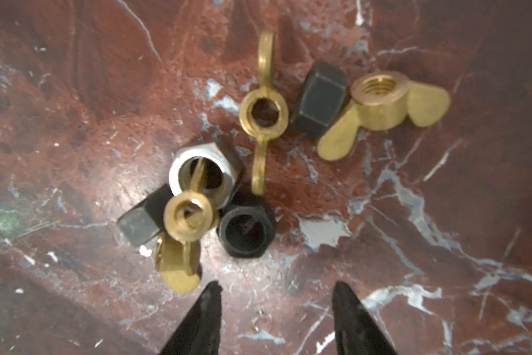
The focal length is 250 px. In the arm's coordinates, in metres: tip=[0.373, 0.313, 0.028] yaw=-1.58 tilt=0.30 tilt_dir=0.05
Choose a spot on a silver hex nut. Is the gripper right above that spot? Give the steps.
Silver hex nut: at (202, 173)
Spot straight below the gripper: (278, 265)
Error right in the picture ≈ -0.027 m
Error up in the picture ≈ 0.043 m
Picture right, in the arm's axes = (cos(yaw), sin(yaw)) = (cos(-1.58), sin(-1.58)) = (-0.009, -1.000)
Picture up, in the arm's axes = (-sin(yaw), cos(yaw)) = (1.000, -0.009)
Move = error right × picture right + error up × picture up = -0.027 × (-0.009, -1.000) + 0.043 × (1.000, -0.009) = (0.043, 0.027) m
New position = tip + move = (0.373, 0.313) + (0.043, 0.027) = (0.416, 0.340) m
Length of the move = √(0.043² + 0.027²) = 0.051 m
Lined up (within 0.02 m)? 0.051 ≥ 0.02, so no
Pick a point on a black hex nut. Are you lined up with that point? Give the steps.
Black hex nut: at (245, 230)
Spot straight below the gripper: (278, 265)
Error right in the picture ≈ -0.014 m
Error up in the picture ≈ 0.018 m
Picture right, in the arm's axes = (cos(yaw), sin(yaw)) = (cos(-1.58), sin(-1.58)) = (-0.009, -1.000)
Picture up, in the arm's axes = (-sin(yaw), cos(yaw)) = (1.000, -0.009)
Move = error right × picture right + error up × picture up = -0.014 × (-0.009, -1.000) + 0.018 × (1.000, -0.009) = (0.018, 0.014) m
New position = tip + move = (0.373, 0.313) + (0.018, 0.014) = (0.391, 0.327) m
Length of the move = √(0.018² + 0.014²) = 0.023 m
Lined up (within 0.02 m)? 0.023 ≥ 0.02, so no
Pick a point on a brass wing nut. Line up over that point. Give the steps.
Brass wing nut: at (189, 214)
Spot straight below the gripper: (278, 265)
Error right in the picture ≈ -0.030 m
Error up in the picture ≈ 0.031 m
Picture right, in the arm's axes = (cos(yaw), sin(yaw)) = (cos(-1.58), sin(-1.58)) = (-0.009, -1.000)
Picture up, in the arm's axes = (-sin(yaw), cos(yaw)) = (1.000, -0.009)
Move = error right × picture right + error up × picture up = -0.030 × (-0.009, -1.000) + 0.031 × (1.000, -0.009) = (0.031, 0.030) m
New position = tip + move = (0.373, 0.313) + (0.031, 0.030) = (0.404, 0.343) m
Length of the move = √(0.031² + 0.030²) = 0.043 m
Already lined up (within 0.02 m)? 0.043 ≥ 0.02, so no
